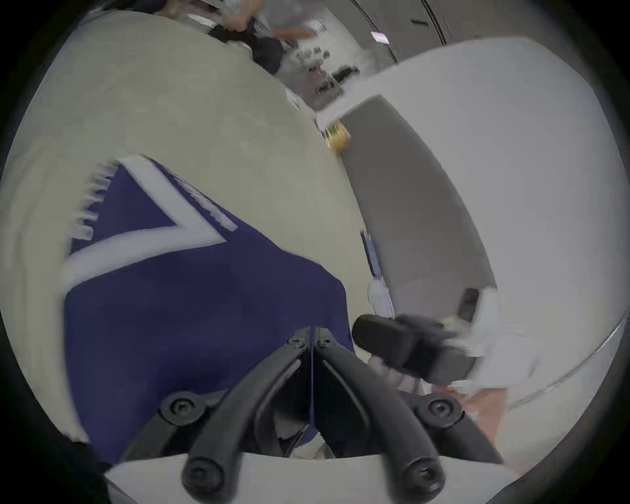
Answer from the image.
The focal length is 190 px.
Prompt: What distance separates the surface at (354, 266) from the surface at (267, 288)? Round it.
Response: Around 12 inches.

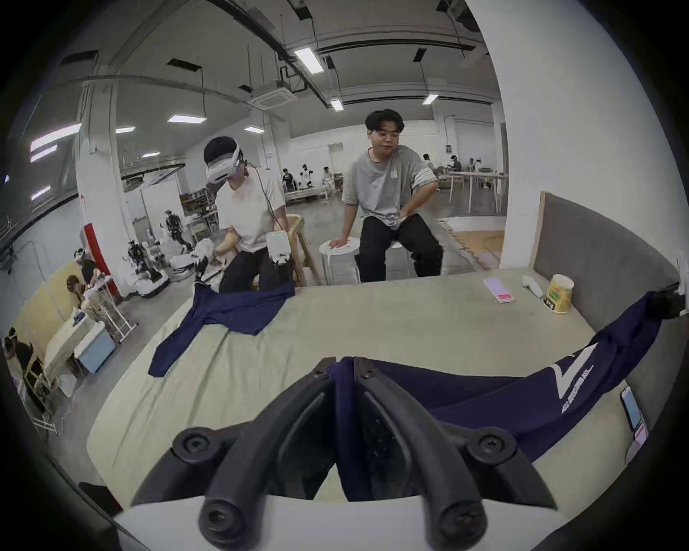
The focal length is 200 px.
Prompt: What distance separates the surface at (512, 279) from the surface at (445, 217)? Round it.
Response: Around 118 inches.

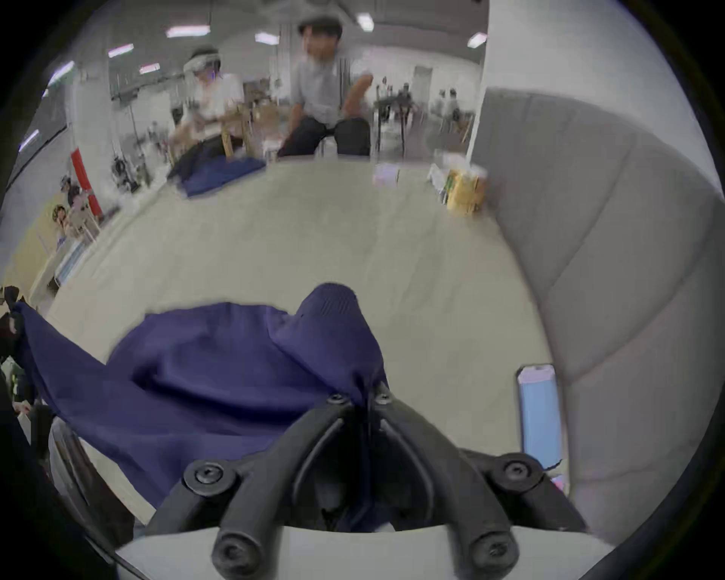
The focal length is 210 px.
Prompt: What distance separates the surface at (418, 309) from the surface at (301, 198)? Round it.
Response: Around 17 inches.

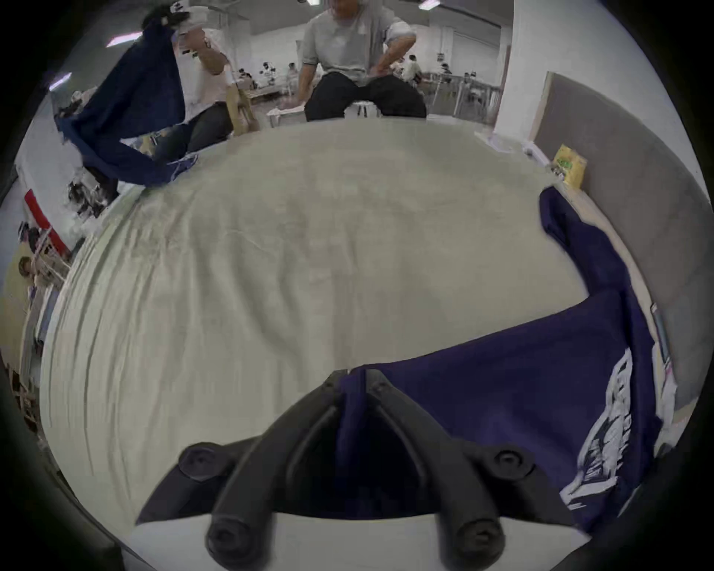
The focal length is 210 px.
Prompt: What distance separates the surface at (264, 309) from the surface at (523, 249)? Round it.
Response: Around 13 inches.

